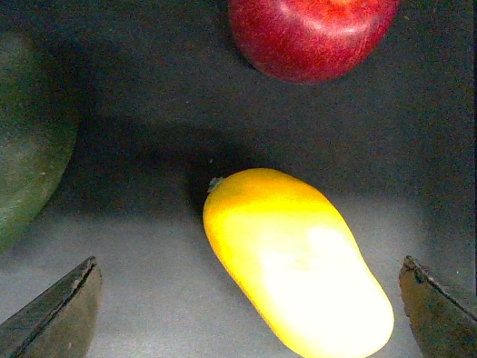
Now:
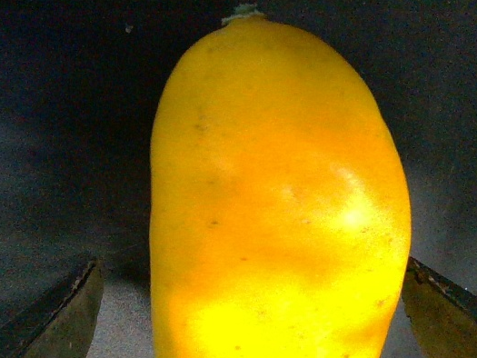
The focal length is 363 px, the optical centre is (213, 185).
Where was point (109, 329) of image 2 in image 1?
[233, 325]
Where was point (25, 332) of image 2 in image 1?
on the gripper
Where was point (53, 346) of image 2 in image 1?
on the gripper
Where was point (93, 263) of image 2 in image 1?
on the gripper
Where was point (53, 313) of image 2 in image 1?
on the gripper
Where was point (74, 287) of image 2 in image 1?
on the gripper
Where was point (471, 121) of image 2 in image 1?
[422, 168]
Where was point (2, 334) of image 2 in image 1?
on the gripper
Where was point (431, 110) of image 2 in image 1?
[392, 168]
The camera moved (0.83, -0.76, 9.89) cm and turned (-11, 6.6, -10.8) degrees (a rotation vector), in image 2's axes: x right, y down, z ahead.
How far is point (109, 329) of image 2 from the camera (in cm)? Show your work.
Match in image 1: (233, 325)
Lens distortion: small
Without the rotation = (233, 325) rotated by (11, -6.6, 10.8) degrees = (172, 248)
Shift in y = 248 - 329 = -81 px
Pixels from centre = 248 - 185 = 63 px
Depth = (focal length * move down - pixels from centre * move ahead) / shift = (363 * (-0.76) - 63 * 9.89) / (-81) = (-275.88 - 623.07) / (-81) = -898.95 / (-81) = 11.1 cm
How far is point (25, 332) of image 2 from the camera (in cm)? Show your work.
Match in image 1: it moves with the camera, so can't triangulate
Depth: about 6.9 cm
